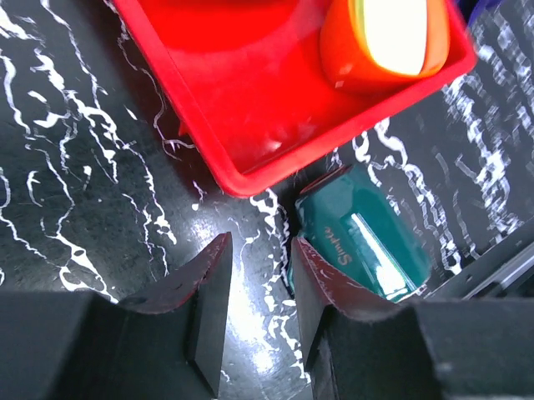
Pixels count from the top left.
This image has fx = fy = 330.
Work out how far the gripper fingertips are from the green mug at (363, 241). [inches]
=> 5
